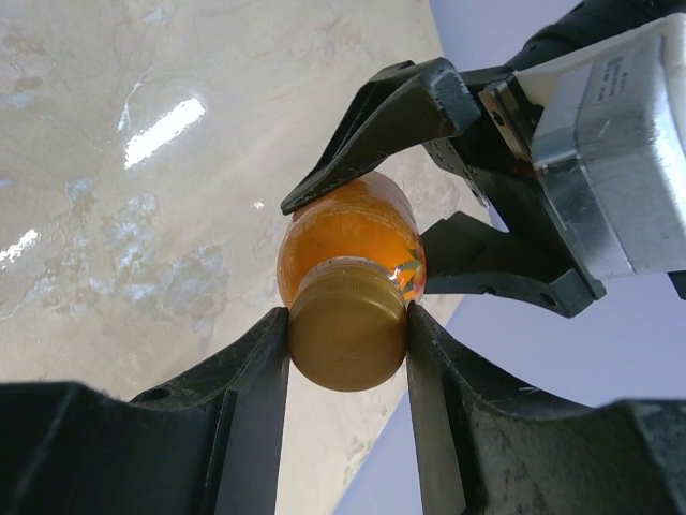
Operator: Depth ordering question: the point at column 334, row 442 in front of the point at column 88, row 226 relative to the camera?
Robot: No
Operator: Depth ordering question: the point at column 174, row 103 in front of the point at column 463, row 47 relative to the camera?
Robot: Yes
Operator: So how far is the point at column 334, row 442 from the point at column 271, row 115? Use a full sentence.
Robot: The Euclidean distance from the point at column 334, row 442 to the point at column 271, row 115 measures 45.4cm.
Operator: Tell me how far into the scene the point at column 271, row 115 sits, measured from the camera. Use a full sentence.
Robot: The point at column 271, row 115 has a depth from the camera of 45.5cm.
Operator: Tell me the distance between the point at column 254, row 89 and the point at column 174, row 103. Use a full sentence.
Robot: The distance separating the point at column 254, row 89 and the point at column 174, row 103 is roughly 9.0cm.
